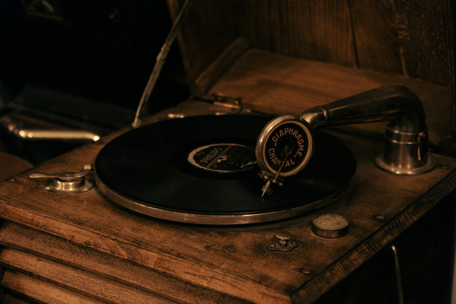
How far does the camera sit from pixel (341,131), in meters? Roughly is fine.
Answer: 0.89 m
Depth of the cylindrical chrome fitting from the viewer, in meters? Roughly is fine.
Answer: 0.78 m
Can you tell if the chrome tonearm elbow is more than 0.4 m away from the camera?
Answer: Yes
